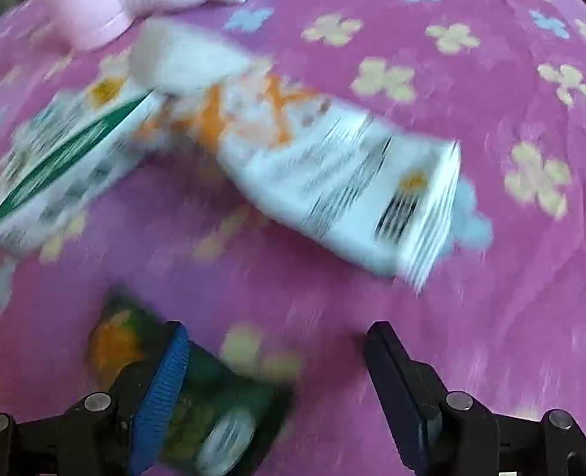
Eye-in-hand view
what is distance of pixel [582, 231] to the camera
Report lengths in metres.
0.129 meters

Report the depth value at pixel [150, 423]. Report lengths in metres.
0.076 meters

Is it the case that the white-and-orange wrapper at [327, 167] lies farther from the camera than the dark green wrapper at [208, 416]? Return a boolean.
True

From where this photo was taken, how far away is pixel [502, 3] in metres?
0.224 meters

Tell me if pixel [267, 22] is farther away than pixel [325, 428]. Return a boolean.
True

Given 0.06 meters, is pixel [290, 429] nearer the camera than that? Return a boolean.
False

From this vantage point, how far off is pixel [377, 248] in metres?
0.119 meters

